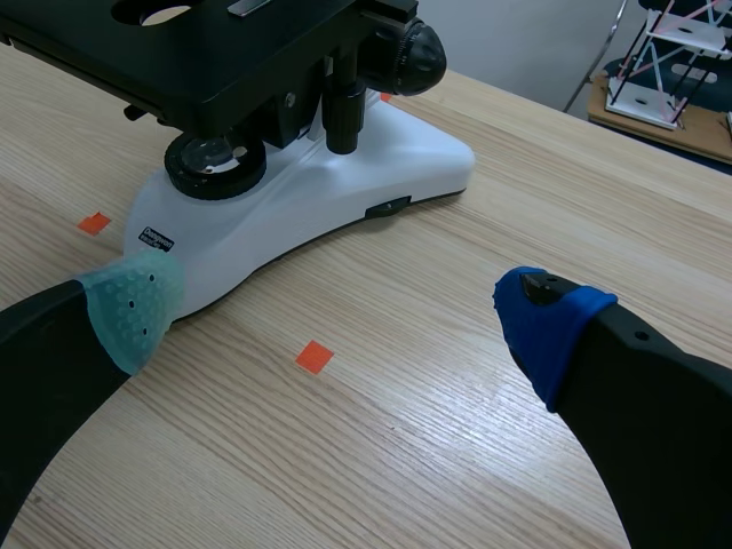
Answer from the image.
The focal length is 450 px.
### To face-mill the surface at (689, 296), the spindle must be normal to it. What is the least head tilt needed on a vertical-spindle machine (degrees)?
0°.

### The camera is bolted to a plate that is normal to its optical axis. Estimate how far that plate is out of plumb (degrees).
55°.

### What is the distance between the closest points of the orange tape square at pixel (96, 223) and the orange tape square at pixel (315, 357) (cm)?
19.5 cm.

